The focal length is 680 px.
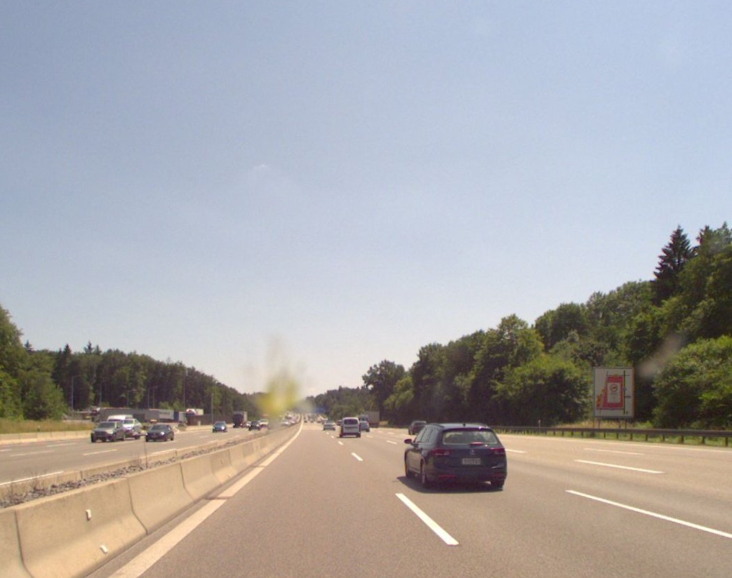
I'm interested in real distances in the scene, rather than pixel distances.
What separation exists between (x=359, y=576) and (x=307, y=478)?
486 inches

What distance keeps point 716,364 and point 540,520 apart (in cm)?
4113

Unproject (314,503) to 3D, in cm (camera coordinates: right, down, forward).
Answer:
(-98, 393, 1209)

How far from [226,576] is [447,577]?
2.18m

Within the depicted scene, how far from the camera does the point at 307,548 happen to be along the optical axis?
7.76 meters

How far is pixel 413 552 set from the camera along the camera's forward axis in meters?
7.48

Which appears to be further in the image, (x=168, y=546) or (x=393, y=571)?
(x=168, y=546)

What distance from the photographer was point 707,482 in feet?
50.4

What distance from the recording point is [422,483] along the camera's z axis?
15839 millimetres

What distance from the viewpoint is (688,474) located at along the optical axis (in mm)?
17480

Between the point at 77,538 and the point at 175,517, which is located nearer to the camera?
the point at 77,538

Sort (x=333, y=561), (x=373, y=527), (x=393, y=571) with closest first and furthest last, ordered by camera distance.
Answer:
(x=393, y=571) → (x=333, y=561) → (x=373, y=527)

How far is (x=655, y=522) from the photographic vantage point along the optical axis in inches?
378

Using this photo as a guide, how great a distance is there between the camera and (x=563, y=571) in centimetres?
660

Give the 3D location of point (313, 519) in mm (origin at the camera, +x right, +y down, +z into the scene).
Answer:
(-850, 3534, 10144)

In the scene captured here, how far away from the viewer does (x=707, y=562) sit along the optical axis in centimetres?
690

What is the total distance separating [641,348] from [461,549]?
73.4 m

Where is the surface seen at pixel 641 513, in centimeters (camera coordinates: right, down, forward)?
(426, 348, 1053)

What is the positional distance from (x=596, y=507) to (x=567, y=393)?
65307 mm

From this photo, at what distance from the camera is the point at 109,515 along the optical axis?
7689 mm

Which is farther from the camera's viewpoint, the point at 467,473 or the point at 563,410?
the point at 563,410

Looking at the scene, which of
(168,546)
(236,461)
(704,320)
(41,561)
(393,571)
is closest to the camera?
(41,561)

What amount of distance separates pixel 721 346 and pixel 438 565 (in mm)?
46127
